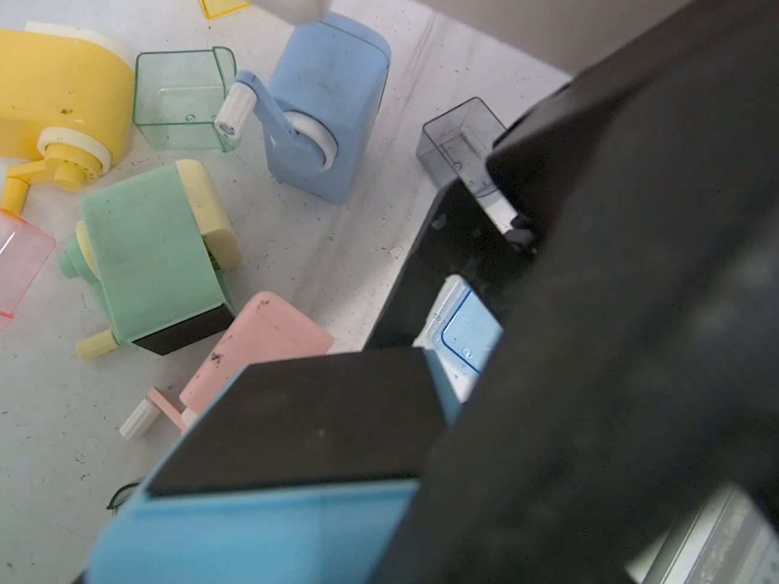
Prompt: Is the pink sharpener @ (270, 332) on the left or right of the gripper as seen in the photo?
Response: Left.

Prompt: Depth reading at the pink sharpener @ (270, 332)? Report lengths in centimeters.
Response: About 18.5 cm.

